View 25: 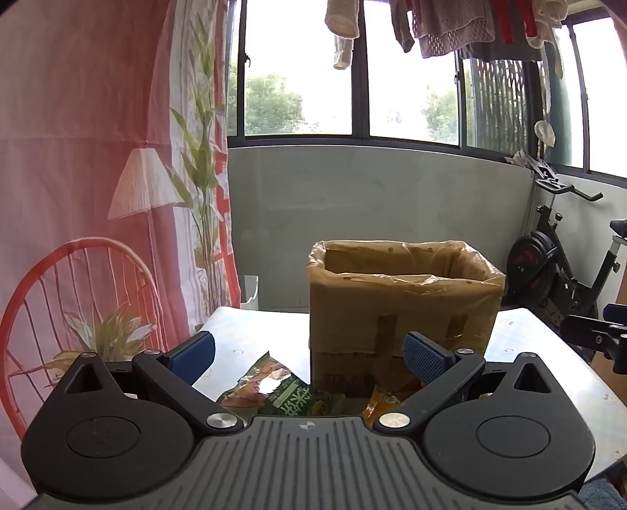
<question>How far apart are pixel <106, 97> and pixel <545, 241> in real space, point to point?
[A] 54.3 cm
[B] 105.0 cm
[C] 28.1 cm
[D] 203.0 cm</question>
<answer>D</answer>
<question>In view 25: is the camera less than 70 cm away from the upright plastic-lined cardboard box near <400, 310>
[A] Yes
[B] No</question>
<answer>A</answer>
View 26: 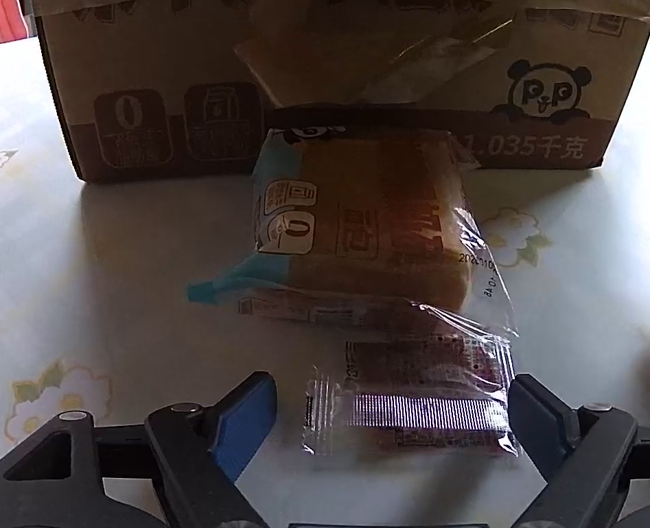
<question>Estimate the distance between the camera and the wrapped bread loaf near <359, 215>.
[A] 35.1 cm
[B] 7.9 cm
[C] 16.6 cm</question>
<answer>C</answer>
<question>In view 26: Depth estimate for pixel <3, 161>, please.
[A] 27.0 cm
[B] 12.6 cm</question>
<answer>A</answer>
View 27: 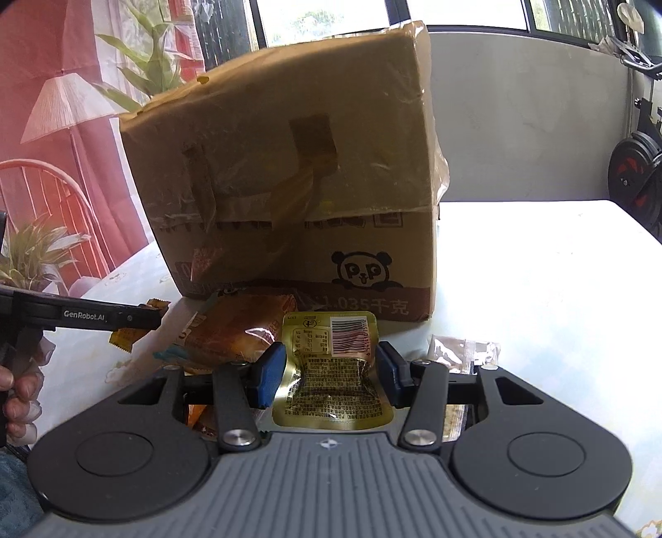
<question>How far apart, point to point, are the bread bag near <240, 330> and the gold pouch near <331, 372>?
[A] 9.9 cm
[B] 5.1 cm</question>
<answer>A</answer>
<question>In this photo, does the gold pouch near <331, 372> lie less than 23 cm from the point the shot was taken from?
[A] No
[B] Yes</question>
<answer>B</answer>
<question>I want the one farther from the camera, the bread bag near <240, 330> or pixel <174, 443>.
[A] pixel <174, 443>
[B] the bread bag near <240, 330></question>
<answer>B</answer>
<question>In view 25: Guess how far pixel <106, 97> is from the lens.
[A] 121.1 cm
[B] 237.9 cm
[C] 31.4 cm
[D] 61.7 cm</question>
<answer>C</answer>
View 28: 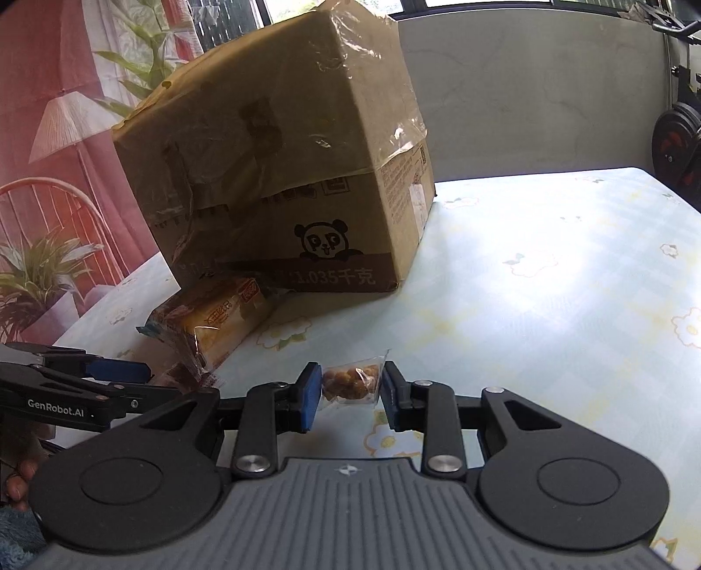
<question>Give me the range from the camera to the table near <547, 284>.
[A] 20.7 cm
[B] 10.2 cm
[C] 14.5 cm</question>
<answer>A</answer>
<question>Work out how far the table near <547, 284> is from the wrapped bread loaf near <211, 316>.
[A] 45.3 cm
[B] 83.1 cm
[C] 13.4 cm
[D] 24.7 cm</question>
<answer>D</answer>
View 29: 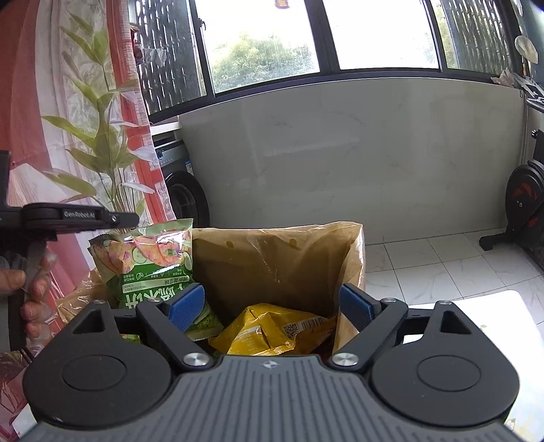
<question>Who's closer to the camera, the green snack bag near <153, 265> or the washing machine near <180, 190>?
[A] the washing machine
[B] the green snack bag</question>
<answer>B</answer>
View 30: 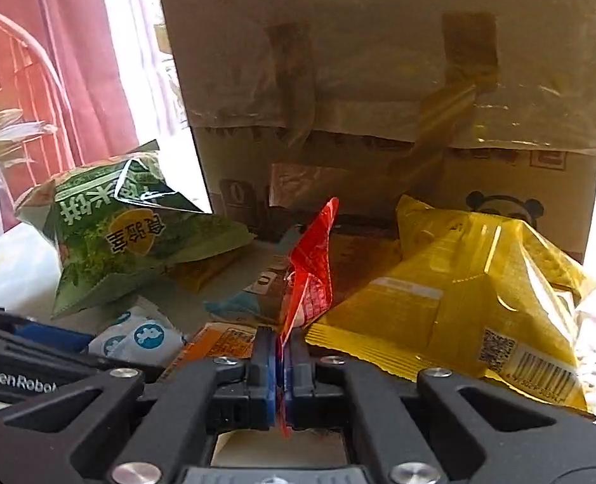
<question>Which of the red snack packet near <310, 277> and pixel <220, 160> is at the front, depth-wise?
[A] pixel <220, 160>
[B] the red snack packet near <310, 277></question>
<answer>B</answer>
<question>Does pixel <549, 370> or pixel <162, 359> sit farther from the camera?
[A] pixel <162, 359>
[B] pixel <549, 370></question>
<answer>A</answer>
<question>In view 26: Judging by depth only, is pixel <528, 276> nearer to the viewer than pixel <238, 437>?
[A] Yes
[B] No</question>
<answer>B</answer>
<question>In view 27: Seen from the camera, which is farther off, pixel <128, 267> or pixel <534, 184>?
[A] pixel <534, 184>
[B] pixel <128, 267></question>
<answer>A</answer>
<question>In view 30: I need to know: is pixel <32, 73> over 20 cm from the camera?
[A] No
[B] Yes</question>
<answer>B</answer>
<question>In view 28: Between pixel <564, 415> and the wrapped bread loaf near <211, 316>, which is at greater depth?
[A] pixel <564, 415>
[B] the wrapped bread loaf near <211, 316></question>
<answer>B</answer>
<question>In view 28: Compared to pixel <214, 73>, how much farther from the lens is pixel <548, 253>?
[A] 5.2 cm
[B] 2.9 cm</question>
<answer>A</answer>
